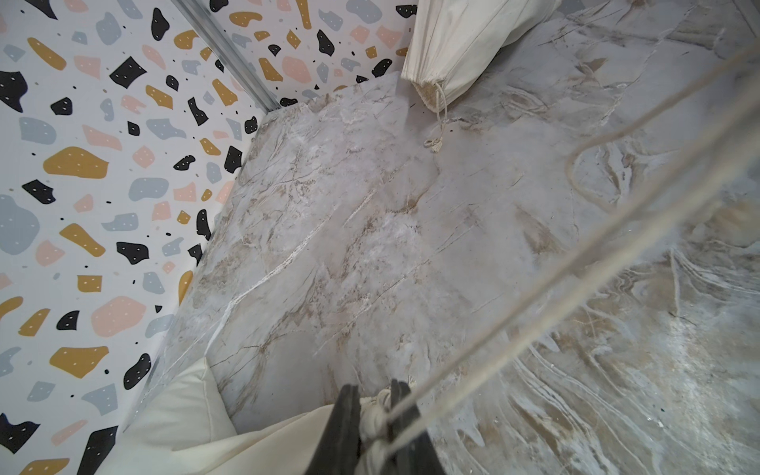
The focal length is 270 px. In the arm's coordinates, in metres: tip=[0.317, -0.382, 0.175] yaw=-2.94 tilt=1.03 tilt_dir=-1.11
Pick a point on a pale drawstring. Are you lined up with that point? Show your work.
Pale drawstring: pixel (434, 144)
Where the gripper would land, going straight down: (452, 402)
Error right in the picture ≈ 0.017 m (measured parallel to the ground, though from here the point appears left of the landing spot)
Error up in the picture ≈ 0.282 m
Picture right, in the arm's axes = (cos(yaw), sin(yaw)) = (cos(-2.94), sin(-2.94)) = (-0.980, -0.200)
Picture up, in the arm's axes = (-sin(yaw), cos(yaw)) = (0.200, -0.980)
Move = error right × picture right + error up × picture up = 0.017 × (-0.980, -0.200) + 0.282 × (0.200, -0.980) = (0.040, -0.280) m
New position = tip + move = (0.317, -0.382) + (0.040, -0.280) = (0.357, -0.662) m
Distance to move = √(0.040² + (-0.280)²) = 0.283 m
Lined up (within 0.02 m)? 0.283 ≥ 0.02, so no
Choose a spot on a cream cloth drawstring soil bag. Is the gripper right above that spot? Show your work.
Cream cloth drawstring soil bag: pixel (463, 30)
Where the gripper would land, going straight down: (452, 402)
Error right in the picture ≈ 0.077 m
Error up in the picture ≈ 0.366 m
Picture right, in the arm's axes = (cos(yaw), sin(yaw)) = (cos(-2.94), sin(-2.94)) = (-0.980, -0.200)
Picture up, in the arm's axes = (-sin(yaw), cos(yaw)) = (0.200, -0.980)
Move = error right × picture right + error up × picture up = 0.077 × (-0.980, -0.200) + 0.366 × (0.200, -0.980) = (-0.002, -0.374) m
New position = tip + move = (0.317, -0.382) + (-0.002, -0.374) = (0.315, -0.756) m
Distance to move = √((-0.002)² + (-0.374)²) = 0.374 m
Lined up (within 0.02 m)? 0.374 ≥ 0.02, so no
